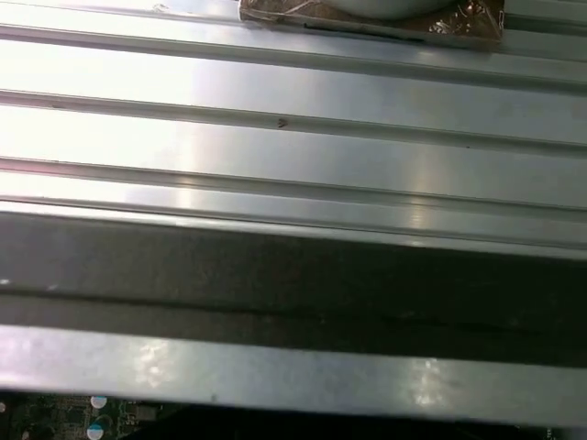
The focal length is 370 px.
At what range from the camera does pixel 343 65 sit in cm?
22.5

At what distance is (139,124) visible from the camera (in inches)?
8.43

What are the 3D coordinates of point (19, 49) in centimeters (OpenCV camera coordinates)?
(-16.1, -10.4, 21.4)

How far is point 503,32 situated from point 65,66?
0.27m

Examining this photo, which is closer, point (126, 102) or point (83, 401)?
point (83, 401)

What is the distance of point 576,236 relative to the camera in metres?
0.22

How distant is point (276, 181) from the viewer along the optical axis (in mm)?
215

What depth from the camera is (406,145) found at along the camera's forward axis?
21.9 cm

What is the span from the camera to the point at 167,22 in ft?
0.72

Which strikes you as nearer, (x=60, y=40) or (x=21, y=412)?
(x=21, y=412)

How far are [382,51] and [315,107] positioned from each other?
55 mm

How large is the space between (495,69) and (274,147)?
146mm

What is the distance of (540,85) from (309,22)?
0.15 m

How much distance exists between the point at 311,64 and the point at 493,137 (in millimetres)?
122

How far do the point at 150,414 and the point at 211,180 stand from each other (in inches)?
5.04

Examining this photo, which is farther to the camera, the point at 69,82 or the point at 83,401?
the point at 69,82

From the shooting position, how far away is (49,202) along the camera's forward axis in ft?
0.69

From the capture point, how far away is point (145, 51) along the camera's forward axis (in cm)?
22.2

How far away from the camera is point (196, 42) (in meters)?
0.22

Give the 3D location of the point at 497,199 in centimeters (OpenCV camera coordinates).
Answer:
(12.3, -1.5, 21.6)

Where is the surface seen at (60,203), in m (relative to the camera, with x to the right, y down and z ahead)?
(-0.136, -0.012, 0.211)
